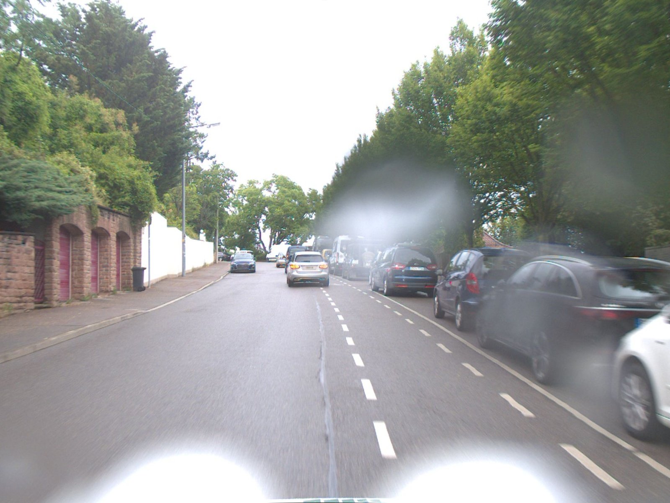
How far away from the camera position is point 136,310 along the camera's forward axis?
17.8 metres

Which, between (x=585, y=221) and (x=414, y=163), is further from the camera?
(x=414, y=163)

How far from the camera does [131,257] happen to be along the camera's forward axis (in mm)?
27566

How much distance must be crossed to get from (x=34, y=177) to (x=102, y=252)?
25.2 feet

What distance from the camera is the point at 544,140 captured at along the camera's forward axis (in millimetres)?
15489

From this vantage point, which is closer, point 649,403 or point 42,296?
point 649,403

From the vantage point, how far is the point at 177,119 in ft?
117

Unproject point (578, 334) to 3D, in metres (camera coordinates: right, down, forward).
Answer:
(2.63, 0.86, 7.36)

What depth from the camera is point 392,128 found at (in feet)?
75.5

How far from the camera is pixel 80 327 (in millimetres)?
13291

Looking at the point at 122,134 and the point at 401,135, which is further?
the point at 122,134

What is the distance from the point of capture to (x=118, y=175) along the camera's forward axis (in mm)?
25968

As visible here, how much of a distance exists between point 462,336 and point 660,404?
6.74 metres

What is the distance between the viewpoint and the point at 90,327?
44.0ft

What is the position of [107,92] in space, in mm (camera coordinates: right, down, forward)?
(-11162, -7428, 32955)

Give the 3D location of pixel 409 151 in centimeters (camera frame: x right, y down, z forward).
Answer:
(257, -328, 2328)

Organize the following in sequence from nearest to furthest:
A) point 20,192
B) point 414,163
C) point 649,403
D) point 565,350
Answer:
point 649,403, point 565,350, point 20,192, point 414,163

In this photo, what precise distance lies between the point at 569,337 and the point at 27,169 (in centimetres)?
1443

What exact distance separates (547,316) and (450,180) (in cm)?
1464

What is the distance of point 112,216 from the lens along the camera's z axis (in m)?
24.8

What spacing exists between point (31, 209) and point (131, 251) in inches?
444

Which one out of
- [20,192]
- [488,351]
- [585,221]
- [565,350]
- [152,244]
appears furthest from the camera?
[152,244]

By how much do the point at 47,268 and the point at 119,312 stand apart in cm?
294
